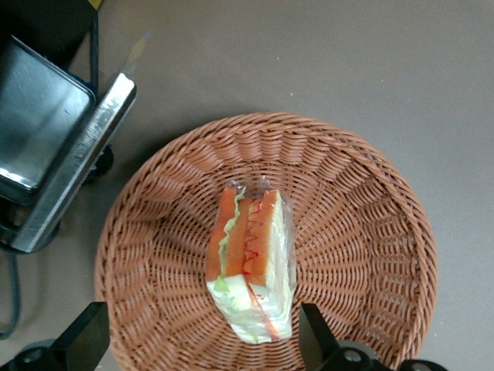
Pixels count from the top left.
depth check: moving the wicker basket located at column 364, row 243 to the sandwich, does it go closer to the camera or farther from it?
closer

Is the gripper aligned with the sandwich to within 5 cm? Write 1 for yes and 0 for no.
1

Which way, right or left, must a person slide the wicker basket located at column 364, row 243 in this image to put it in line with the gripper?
left

